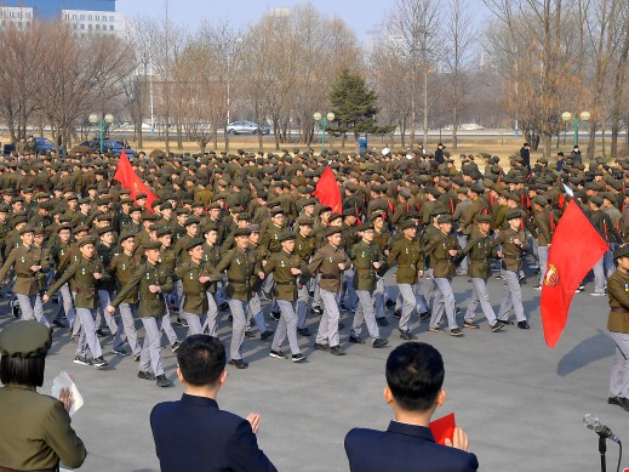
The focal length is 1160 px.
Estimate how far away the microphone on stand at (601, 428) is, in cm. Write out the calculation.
Edges: (583, 417), (620, 440)
Real size ≈ 23.5 cm
Apparent size = √((620 − 583)² + (440 − 417)²) = 44 px
Depth = focal length × real size ÷ apparent size = 1160 × 23.5 ÷ 44 = 619.5 cm
